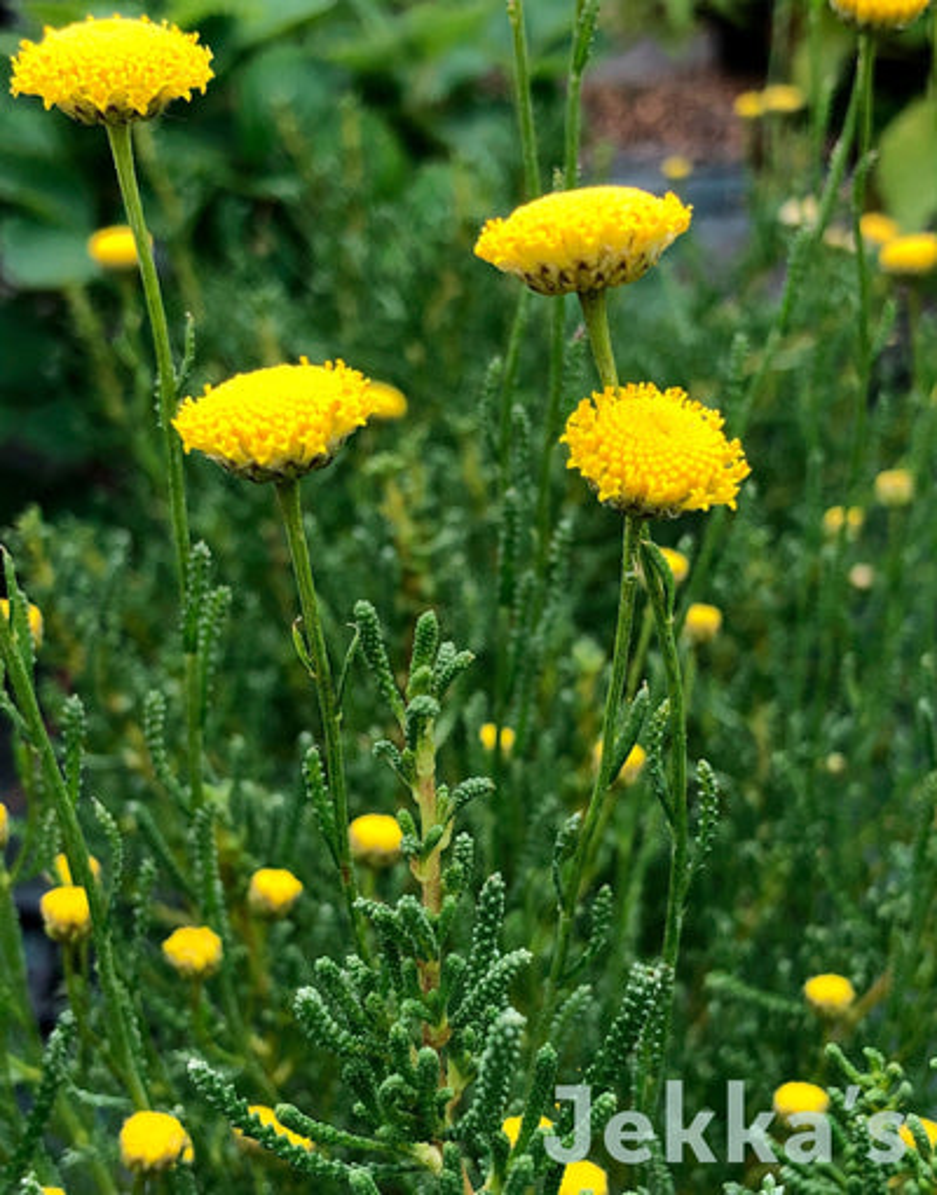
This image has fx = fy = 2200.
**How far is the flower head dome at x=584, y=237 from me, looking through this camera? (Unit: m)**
From the lens, the flower head dome at x=584, y=237 is about 0.17 m away.

